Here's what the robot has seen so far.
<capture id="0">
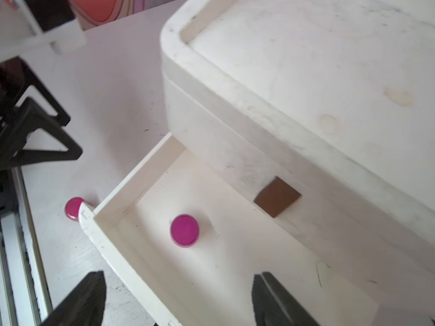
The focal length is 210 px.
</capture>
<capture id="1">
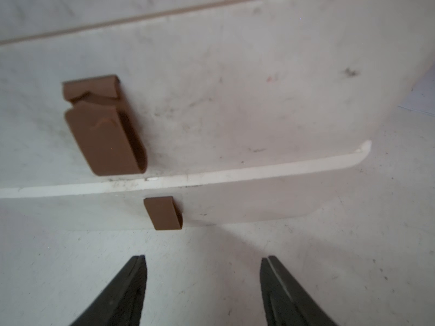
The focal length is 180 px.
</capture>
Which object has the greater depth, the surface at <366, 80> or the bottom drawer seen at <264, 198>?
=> bottom drawer seen at <264, 198>
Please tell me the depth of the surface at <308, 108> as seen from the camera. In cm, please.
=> 7.5
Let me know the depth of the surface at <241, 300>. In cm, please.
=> 13.8
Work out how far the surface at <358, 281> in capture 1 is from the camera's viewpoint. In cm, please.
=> 14.2
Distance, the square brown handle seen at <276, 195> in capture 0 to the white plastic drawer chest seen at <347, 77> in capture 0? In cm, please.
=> 9.7
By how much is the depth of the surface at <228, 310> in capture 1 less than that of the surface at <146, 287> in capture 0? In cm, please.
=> 4.0
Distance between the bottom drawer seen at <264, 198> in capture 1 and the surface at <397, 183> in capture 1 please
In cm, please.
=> 14.9
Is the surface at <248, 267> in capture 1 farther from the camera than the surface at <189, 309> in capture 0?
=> Nope
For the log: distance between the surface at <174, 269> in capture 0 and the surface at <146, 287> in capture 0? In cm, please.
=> 7.3
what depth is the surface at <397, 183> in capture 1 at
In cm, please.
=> 18.2
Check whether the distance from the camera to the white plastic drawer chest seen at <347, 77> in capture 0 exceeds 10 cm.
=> Yep
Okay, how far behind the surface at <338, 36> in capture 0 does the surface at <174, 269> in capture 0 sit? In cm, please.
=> 5.3
